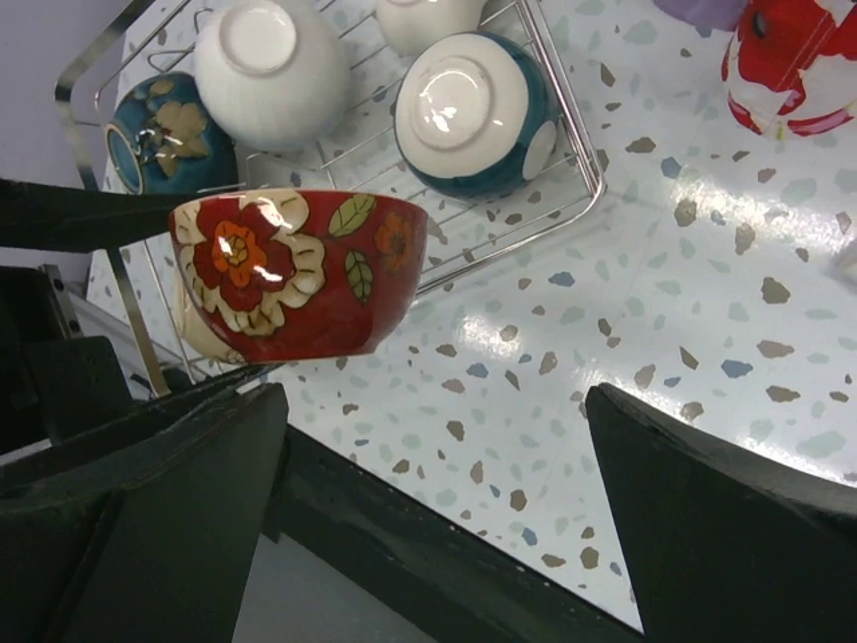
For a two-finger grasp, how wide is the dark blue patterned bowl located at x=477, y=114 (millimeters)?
roughly 103 mm
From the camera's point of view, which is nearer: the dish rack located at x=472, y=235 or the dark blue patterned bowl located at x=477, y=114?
the dark blue patterned bowl
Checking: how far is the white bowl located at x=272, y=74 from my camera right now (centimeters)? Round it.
roughly 36 cm
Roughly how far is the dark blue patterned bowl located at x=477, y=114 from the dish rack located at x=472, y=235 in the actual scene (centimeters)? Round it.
roughly 12 cm
